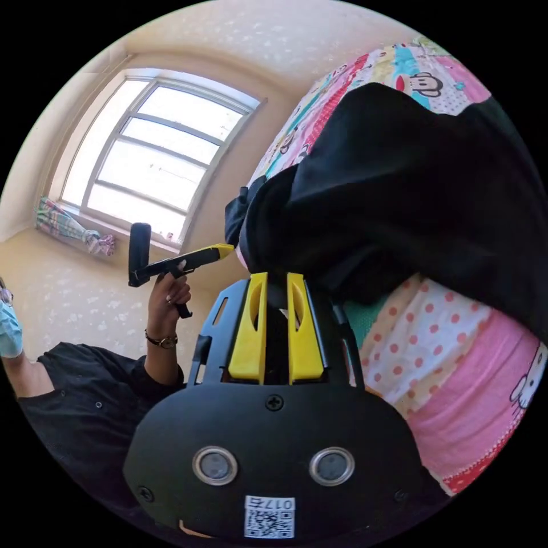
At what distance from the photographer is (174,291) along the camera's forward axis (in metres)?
0.27
